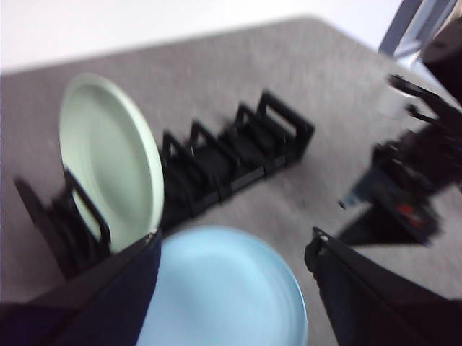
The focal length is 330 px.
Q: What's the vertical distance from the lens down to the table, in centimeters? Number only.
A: 39.0
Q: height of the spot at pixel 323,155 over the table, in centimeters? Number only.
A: 0.0
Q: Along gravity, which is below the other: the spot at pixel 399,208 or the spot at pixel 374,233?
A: spot at pixel 374,233
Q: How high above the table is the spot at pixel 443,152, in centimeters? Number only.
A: 22.5
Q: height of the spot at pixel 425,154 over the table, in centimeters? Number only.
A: 21.4
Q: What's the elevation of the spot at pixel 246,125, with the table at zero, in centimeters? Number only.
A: 3.0
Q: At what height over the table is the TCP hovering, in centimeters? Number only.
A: 27.5
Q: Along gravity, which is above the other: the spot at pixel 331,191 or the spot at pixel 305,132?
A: spot at pixel 305,132
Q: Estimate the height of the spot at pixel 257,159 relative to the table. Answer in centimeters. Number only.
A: 2.1
